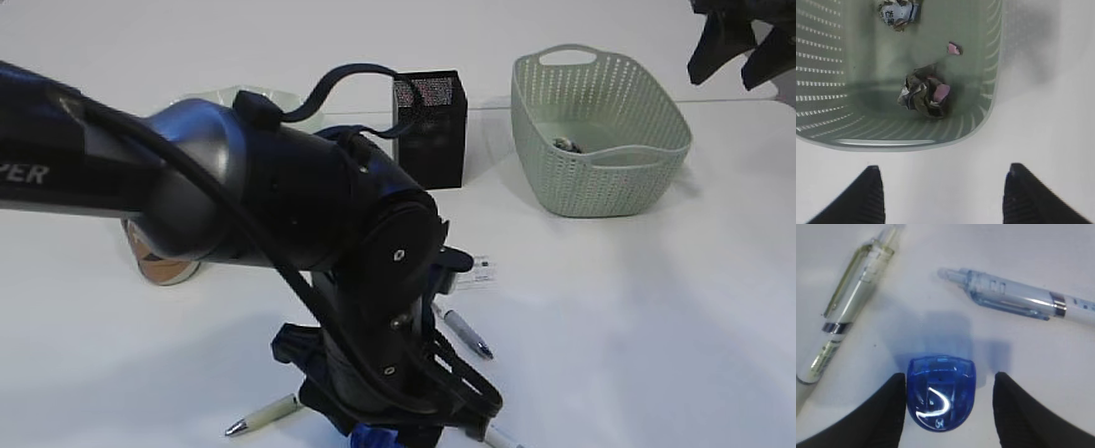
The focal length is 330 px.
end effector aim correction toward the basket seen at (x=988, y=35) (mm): right by 43, up by 10
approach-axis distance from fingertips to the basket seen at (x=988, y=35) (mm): 181
